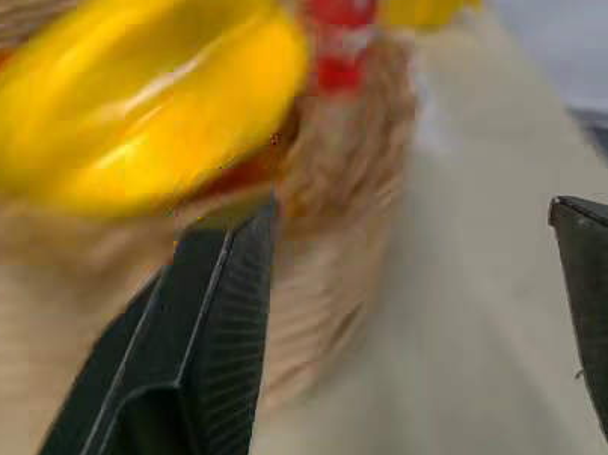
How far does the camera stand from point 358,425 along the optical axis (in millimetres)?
202

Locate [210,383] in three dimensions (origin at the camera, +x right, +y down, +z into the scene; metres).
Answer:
(-0.010, 0.017, 0.068)

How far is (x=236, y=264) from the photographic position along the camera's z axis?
0.077 meters

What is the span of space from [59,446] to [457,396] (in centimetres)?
18.3

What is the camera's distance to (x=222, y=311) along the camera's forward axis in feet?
0.237

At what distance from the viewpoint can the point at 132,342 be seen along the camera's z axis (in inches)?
2.61

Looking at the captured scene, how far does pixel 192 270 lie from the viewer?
0.073 metres

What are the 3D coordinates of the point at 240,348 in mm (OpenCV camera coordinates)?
(-8, 15, 78)

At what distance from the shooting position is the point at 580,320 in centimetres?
9.1

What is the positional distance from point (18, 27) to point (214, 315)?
262mm

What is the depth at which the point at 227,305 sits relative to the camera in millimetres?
74

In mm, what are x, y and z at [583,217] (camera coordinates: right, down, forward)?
(43, -1, 89)

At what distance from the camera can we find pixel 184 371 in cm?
6.2

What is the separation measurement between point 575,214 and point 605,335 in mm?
21

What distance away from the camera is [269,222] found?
0.314ft
